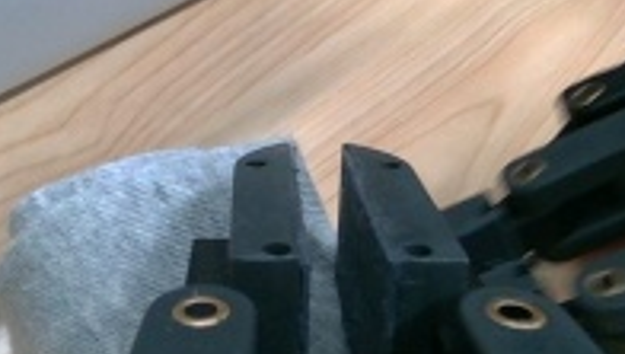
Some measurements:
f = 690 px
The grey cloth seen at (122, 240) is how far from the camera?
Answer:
Approx. 9.2 cm
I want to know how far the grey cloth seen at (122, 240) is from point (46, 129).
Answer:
Approx. 6.9 cm
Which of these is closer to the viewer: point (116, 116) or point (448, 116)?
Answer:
Point (116, 116)
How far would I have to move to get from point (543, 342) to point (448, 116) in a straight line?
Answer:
Approx. 13.9 cm
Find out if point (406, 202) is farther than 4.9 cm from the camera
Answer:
Yes
